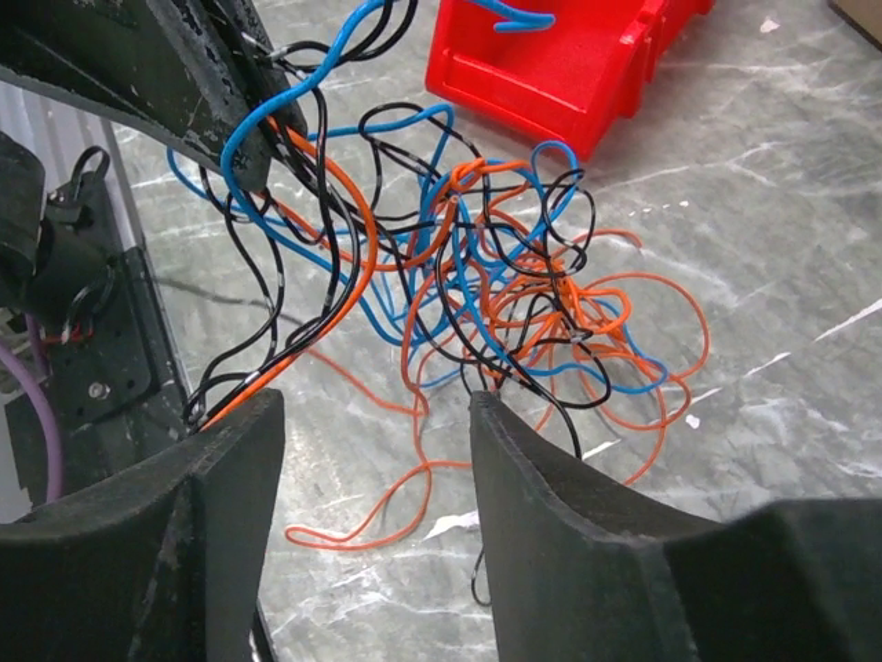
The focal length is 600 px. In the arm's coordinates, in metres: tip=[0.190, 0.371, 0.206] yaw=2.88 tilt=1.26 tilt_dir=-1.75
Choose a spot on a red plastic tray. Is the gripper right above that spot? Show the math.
Red plastic tray: at (505, 75)
Going straight down, the gripper lands at: (479, 492)
Offset right in the image ≈ 0.035 m
Offset up in the image ≈ 0.232 m
Image right, in the arm's axes = (cos(yaw), sin(yaw)) = (cos(2.88), sin(2.88)) = (-0.966, 0.259)
Image up, in the arm's axes = (-sin(yaw), cos(yaw)) = (-0.259, -0.966)
Move = offset right × image right + offset up × image up = 0.035 × (-0.966, 0.259) + 0.232 × (-0.259, -0.966) = (-0.094, -0.215) m
New position = tip + move = (0.190, 0.371) + (-0.094, -0.215) = (0.096, 0.156) m
Length of the move = √((-0.094)² + (-0.215)²) = 0.235 m
Lined up (within 0.02 m)? 0.235 ≥ 0.02, so no
